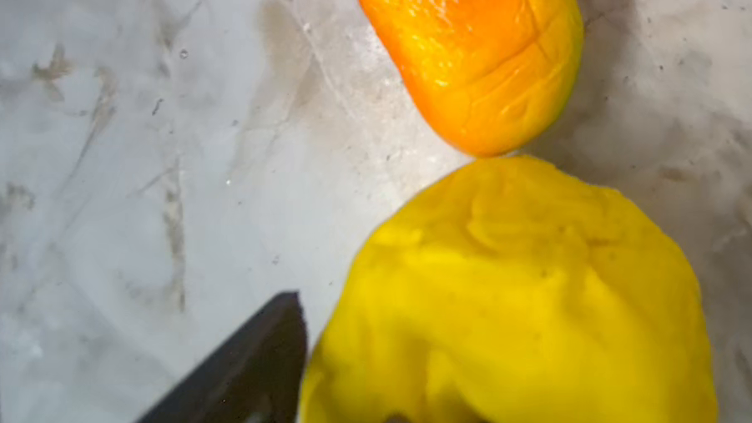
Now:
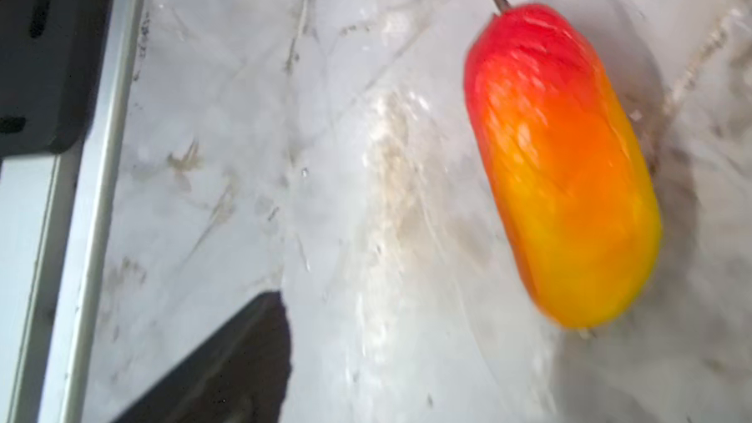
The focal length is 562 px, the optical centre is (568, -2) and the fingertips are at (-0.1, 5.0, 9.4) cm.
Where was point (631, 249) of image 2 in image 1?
[538, 46]
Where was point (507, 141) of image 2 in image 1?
out of view
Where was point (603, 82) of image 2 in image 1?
out of view
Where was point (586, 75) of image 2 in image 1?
out of view
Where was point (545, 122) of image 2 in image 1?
out of view
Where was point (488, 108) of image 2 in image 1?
out of view
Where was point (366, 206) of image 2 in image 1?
[257, 77]
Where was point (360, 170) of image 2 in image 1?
[244, 40]
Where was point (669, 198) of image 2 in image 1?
out of view
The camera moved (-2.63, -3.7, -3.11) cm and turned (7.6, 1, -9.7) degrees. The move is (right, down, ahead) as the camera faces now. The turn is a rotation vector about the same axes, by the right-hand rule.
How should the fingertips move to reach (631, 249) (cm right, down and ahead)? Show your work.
In image 1: (538, 46)
Lens distortion: small, but non-square pixels can throw off triangulation
Depth by eye ≈ 14.0 cm
Right of the camera ≈ 1.6 cm
Down from the camera ≈ 5.9 cm
Offset = (right, down, depth) - fingertips = (1.6, 5.9, 14.0) - (-0.1, 5.0, 9.4) = (1.7, 0.9, 4.6) cm
Is that point where the fingertips would close? no
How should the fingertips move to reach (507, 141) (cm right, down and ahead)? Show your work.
In image 1: out of view, so can't triangulate
Depth by eye ≈ 14.2 cm
Right of the camera ≈ -1.5 cm
Down from the camera ≈ 3.4 cm
Offset = (right, down, depth) - fingertips = (-1.5, 3.4, 14.2) - (-0.1, 5.0, 9.4) = (-1.4, -1.6, 4.8) cm
Is that point where the fingertips would close? no
